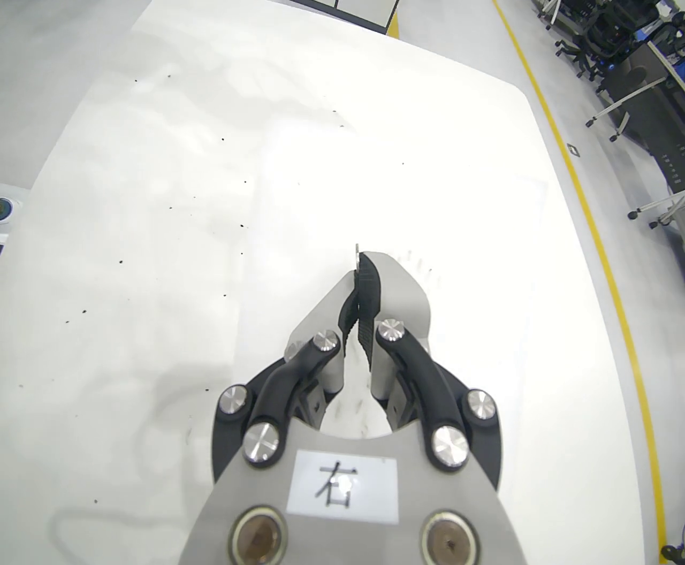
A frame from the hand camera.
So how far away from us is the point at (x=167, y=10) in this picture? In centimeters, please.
28.8 cm
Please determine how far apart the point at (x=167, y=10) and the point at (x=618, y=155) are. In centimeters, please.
361.6 cm
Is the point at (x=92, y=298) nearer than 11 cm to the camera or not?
nope
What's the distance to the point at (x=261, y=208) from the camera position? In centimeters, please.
22.8 cm
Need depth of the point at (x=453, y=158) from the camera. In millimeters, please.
318 mm
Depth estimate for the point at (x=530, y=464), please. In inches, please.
8.1 in
